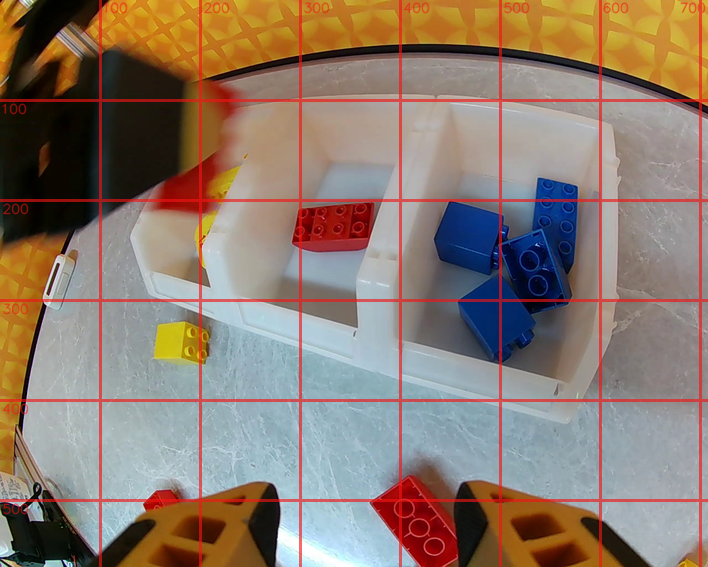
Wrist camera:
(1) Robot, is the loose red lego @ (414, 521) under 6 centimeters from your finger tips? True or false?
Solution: false
